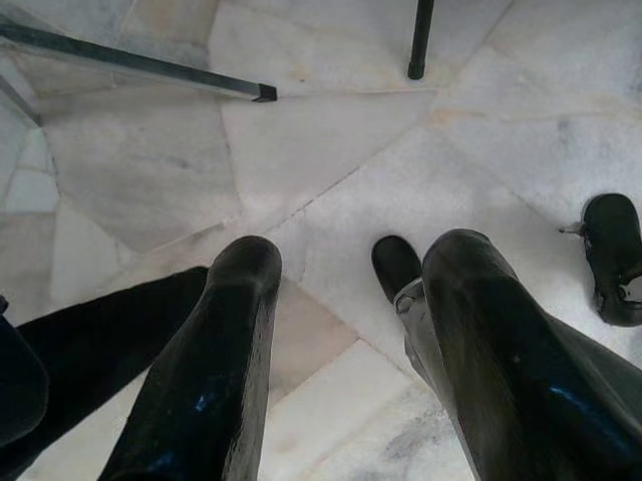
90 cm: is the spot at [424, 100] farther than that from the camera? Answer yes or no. no
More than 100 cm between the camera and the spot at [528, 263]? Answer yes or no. no
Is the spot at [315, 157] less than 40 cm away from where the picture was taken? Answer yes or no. no
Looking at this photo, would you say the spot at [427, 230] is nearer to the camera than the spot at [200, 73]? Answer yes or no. no
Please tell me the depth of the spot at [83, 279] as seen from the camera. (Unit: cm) 66.3 cm
